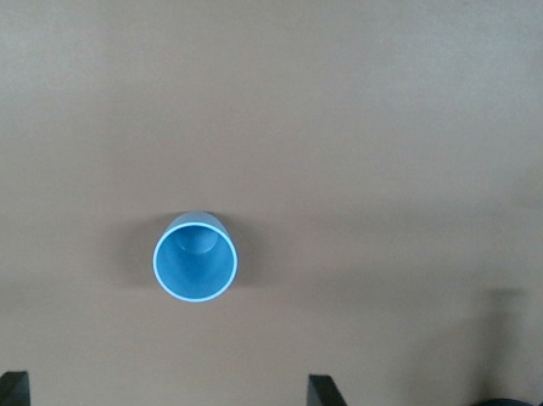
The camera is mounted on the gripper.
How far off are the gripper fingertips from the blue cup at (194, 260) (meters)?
0.365 m
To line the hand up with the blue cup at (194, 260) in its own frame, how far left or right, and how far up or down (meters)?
0.003 m to the right and 0.034 m down
